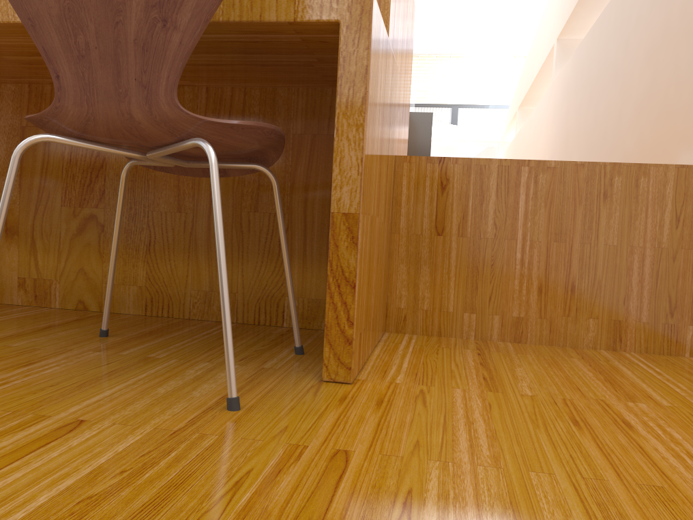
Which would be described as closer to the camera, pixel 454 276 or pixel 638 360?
pixel 638 360

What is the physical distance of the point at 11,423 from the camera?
0.70 metres

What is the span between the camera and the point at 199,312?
1.46m

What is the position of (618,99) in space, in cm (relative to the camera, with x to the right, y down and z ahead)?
(100, -59, 222)

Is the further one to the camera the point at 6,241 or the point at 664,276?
the point at 6,241

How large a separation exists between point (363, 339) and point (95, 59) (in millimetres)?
600

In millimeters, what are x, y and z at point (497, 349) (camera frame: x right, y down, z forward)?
(323, 192, 1293)

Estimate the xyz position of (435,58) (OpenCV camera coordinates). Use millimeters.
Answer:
(1243, -2816, 8457)

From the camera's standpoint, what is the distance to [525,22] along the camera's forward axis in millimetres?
6902

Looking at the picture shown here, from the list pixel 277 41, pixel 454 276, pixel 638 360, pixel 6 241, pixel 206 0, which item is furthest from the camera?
pixel 6 241

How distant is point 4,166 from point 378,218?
101 cm

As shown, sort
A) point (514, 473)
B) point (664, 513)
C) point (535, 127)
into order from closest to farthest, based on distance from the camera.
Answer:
1. point (664, 513)
2. point (514, 473)
3. point (535, 127)

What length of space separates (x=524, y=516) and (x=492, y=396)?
0.39 m

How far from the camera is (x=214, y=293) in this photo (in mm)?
1455

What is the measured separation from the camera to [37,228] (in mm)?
1527

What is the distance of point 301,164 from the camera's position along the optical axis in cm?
140

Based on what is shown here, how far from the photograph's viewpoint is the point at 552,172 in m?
1.35

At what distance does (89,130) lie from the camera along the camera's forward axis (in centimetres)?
87

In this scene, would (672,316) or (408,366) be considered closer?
(408,366)

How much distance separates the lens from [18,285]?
1.54 metres

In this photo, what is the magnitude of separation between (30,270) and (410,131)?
2.77m

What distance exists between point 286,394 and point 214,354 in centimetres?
28

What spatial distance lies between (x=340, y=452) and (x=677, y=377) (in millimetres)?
764
